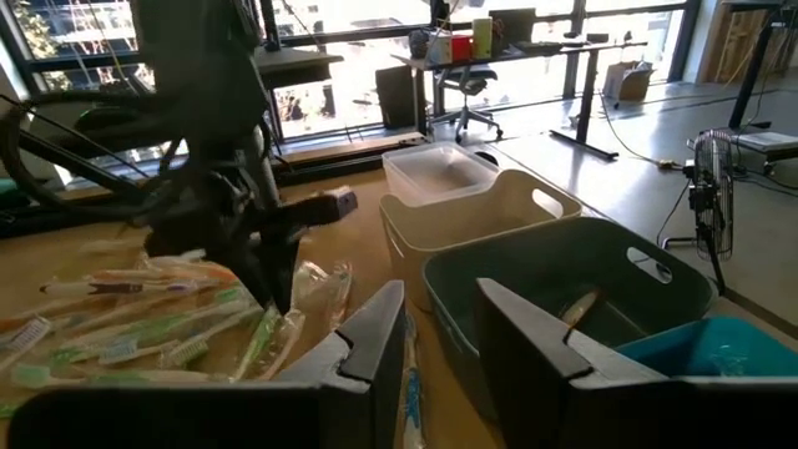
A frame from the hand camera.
How far sideways must you move the gripper to be aligned with the beige bin @ x=521, y=203? Roughly is fine.
Answer: In the left-right direction, the beige bin @ x=521, y=203 is displaced from the claw by 14cm right.
I need to line up with the blue bin @ x=716, y=347. How far sideways? Roughly is fine.
Answer: Lining my fingers up with the blue bin @ x=716, y=347 takes a sideways move of 22cm right.
Along the direction of approach, how far does the blue bin @ x=716, y=347 lie ahead of the tips? Roughly is fine.
Answer: Measured along the approach axis, the fingertips are short of the blue bin @ x=716, y=347 by 15cm.
Based on the wrist camera, what up or down move of the end effector aligns it with the blue bin @ x=716, y=347? Roughly is fine.
Answer: To line the gripper up with the blue bin @ x=716, y=347 in its own frame, it must move 13cm down.
